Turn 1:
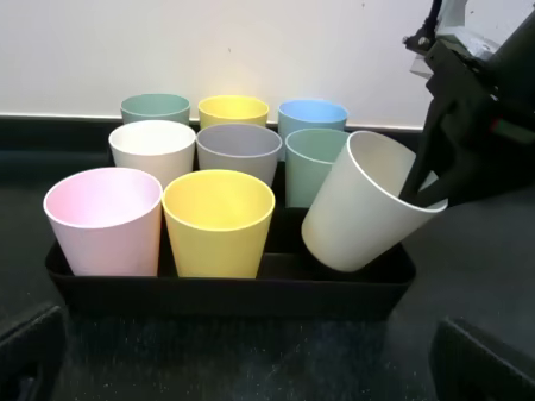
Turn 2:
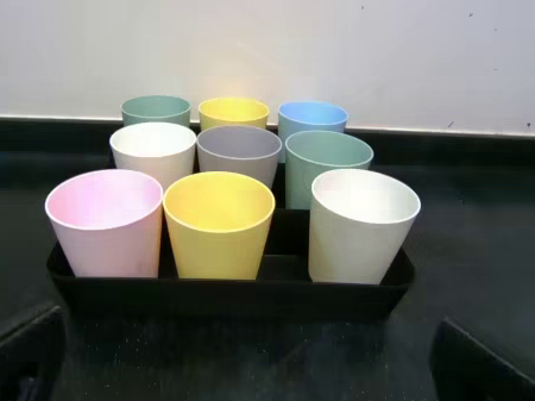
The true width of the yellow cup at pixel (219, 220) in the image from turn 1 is 66 mm.
